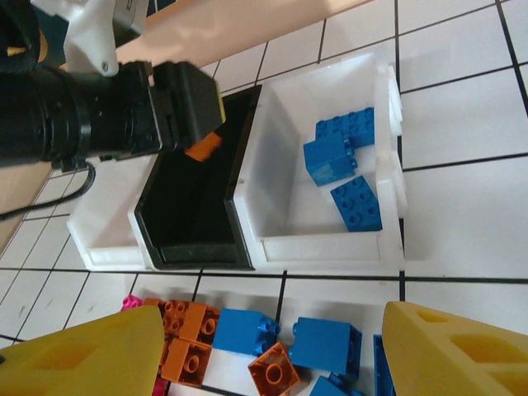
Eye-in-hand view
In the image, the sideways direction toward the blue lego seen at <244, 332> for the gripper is left.
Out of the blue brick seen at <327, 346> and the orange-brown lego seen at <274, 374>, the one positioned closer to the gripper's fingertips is the blue brick.
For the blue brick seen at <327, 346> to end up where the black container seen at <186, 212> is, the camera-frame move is 13.1 cm left, 8.4 cm up and 15.6 cm forward.
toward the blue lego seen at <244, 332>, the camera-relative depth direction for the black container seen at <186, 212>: closer
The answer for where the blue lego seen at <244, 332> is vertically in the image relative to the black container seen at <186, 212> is down.
